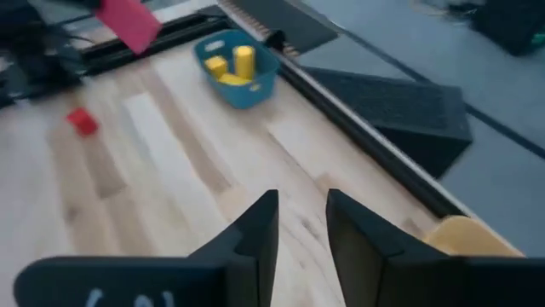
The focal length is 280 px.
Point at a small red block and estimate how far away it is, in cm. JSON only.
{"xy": [83, 123], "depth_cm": 43.3}
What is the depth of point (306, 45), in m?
2.05
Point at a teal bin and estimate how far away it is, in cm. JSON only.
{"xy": [243, 96], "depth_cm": 45.9}
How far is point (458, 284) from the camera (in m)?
0.04
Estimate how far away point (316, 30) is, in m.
2.19
